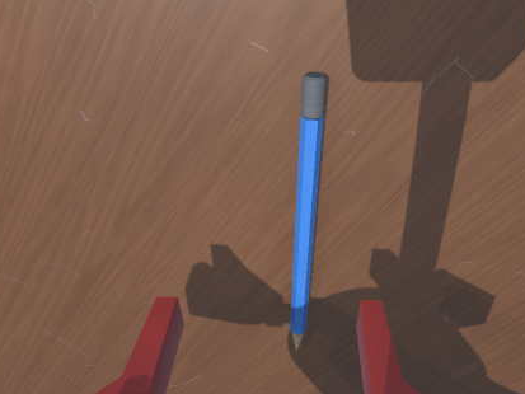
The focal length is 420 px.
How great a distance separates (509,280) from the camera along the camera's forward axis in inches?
7.16

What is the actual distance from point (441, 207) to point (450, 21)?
71mm

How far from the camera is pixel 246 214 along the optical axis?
0.18 m

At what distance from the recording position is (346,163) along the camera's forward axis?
159mm

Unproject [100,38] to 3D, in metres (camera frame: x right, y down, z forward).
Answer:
(-0.051, -0.052, 0.144)

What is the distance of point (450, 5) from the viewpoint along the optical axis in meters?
0.12

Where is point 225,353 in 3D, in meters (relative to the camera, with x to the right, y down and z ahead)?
(-0.019, 0.086, 0.233)

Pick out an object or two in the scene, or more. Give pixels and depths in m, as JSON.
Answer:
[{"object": "pencil", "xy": [306, 196], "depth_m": 0.160}]

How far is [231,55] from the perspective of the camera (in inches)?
5.57

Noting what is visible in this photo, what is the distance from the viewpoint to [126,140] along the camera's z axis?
0.16 meters

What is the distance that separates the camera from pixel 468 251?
0.575ft

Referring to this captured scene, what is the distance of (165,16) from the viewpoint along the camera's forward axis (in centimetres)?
13.7
